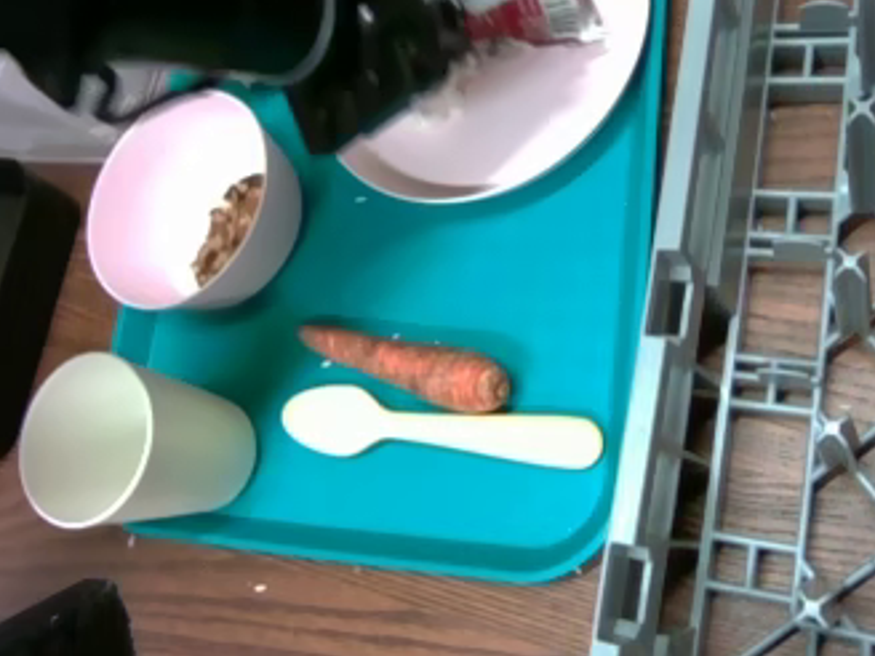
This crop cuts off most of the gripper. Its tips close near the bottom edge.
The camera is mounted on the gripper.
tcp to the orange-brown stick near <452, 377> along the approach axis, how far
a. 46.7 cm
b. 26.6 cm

b

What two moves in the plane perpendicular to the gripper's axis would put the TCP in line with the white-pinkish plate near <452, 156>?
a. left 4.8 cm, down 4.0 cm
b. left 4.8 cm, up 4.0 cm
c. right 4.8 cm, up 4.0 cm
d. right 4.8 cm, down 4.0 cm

a

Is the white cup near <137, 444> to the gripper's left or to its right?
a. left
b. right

a

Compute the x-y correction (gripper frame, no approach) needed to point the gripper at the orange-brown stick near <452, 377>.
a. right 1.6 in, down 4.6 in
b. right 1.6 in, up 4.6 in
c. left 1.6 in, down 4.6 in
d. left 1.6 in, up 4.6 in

c

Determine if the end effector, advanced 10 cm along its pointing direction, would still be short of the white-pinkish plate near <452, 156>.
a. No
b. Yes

b

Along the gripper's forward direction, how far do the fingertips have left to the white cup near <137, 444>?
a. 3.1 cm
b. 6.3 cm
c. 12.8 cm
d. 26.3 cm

d

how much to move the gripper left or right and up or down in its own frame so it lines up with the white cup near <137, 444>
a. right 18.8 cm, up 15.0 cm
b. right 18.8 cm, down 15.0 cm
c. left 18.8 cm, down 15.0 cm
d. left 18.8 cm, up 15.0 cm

c

